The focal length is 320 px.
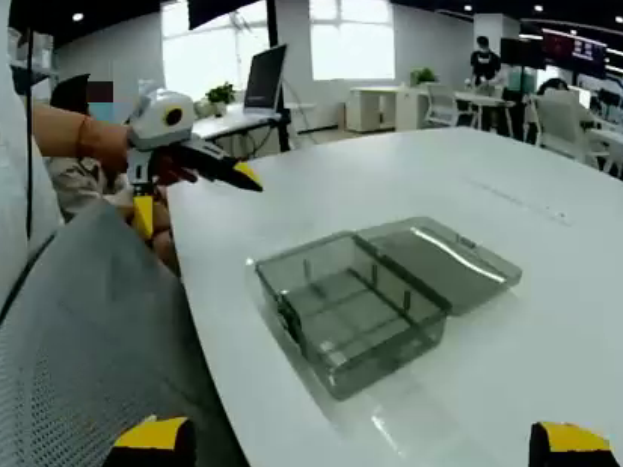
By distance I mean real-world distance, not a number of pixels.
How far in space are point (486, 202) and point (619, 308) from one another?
31.2 centimetres

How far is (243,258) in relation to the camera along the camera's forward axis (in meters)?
0.431

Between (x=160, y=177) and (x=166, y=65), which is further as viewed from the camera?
(x=166, y=65)

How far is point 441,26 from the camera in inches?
198.41

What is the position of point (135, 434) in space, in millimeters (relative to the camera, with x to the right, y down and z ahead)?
(-61, 61, 77)

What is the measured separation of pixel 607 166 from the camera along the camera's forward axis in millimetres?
1438

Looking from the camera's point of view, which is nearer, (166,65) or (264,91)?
(264,91)

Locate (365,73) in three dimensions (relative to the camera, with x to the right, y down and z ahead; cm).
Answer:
(82.6, -284.2, 503.7)

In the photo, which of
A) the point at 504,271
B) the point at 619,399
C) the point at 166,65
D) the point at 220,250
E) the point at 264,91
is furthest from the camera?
the point at 166,65

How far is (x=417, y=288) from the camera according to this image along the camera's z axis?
27.4 cm

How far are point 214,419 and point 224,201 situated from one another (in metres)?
0.483

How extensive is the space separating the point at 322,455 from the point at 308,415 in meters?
0.037

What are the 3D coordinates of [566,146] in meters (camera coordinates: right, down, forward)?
(1.618, -0.661, 1.556)

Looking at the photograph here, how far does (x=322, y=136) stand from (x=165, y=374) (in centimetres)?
488.6

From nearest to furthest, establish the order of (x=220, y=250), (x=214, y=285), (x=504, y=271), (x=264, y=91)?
(x=504, y=271)
(x=214, y=285)
(x=220, y=250)
(x=264, y=91)

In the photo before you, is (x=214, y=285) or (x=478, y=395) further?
(x=214, y=285)

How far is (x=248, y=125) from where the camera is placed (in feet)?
3.007

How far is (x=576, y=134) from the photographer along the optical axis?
1.427 metres

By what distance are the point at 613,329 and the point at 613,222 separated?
0.364 metres

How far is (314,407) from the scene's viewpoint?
21.9cm

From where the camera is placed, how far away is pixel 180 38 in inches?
154.08

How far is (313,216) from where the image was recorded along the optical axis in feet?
1.720

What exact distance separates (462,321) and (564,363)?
11.3 centimetres
